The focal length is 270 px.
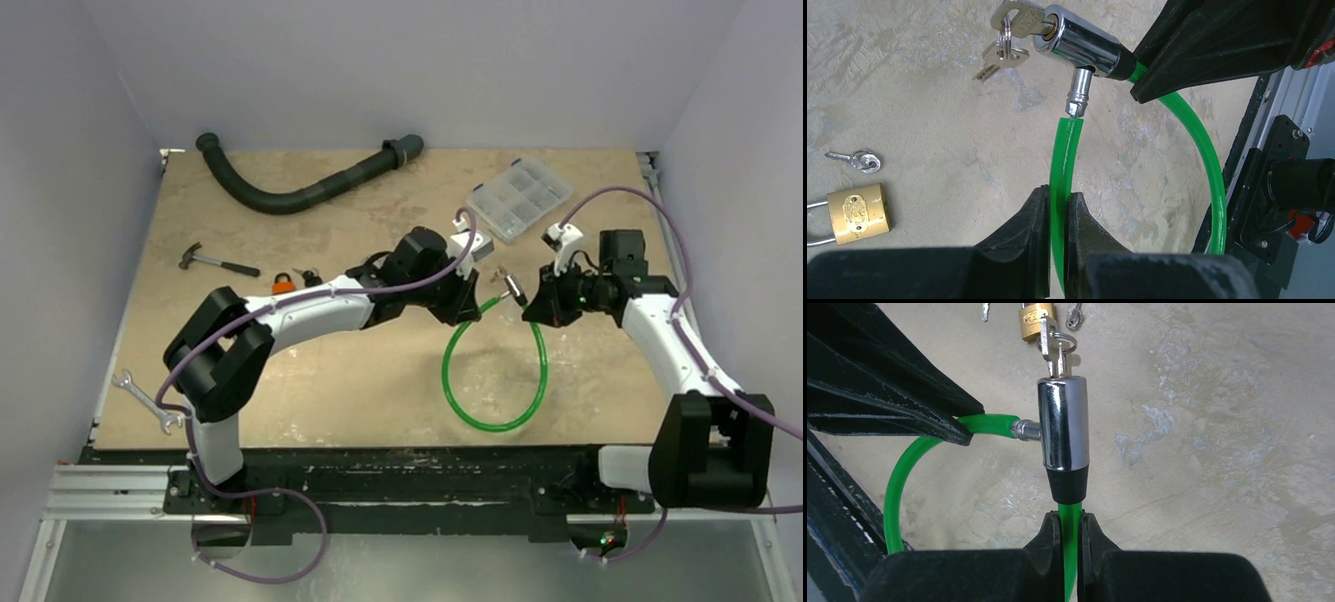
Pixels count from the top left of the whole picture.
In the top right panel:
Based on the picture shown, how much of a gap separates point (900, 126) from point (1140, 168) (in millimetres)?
230

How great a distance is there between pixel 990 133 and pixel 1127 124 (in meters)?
0.14

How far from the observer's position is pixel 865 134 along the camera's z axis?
0.20m

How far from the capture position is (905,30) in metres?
0.22

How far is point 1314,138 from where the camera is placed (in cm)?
41.4

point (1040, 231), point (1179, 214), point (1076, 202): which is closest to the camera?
point (1040, 231)

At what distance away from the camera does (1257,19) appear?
4.85 inches

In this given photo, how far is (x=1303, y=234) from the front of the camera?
358 millimetres

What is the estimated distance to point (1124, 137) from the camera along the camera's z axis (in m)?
0.29

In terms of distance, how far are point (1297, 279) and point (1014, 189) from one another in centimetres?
40.0

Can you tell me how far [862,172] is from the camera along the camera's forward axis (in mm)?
200

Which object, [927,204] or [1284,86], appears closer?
[927,204]

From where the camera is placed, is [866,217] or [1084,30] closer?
[1084,30]

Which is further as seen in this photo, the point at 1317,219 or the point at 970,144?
the point at 1317,219

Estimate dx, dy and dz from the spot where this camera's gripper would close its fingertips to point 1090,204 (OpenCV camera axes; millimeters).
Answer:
(23, 29, 118)

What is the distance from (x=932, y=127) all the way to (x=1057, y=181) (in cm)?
13.9

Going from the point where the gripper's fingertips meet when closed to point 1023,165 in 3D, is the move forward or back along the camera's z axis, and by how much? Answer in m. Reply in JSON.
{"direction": "forward", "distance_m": 0.098}

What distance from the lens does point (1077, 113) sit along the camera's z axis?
0.446 ft

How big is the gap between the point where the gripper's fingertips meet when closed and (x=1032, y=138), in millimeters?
114

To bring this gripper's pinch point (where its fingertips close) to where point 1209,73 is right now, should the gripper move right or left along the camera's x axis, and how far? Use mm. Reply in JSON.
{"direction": "right", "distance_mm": 84}

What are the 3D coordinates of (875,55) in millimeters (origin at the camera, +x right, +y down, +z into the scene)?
(-158, -75, 211)

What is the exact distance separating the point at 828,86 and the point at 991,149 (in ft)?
0.41

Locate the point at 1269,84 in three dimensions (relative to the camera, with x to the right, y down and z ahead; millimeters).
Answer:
(291, -99, 399)

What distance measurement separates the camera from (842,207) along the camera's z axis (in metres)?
0.18

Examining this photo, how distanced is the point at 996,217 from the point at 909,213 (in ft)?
0.22

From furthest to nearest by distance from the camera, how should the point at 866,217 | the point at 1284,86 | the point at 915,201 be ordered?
the point at 1284,86 → the point at 915,201 → the point at 866,217

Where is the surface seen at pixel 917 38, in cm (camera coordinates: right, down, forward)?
(-13.2, -9.4, 22.4)
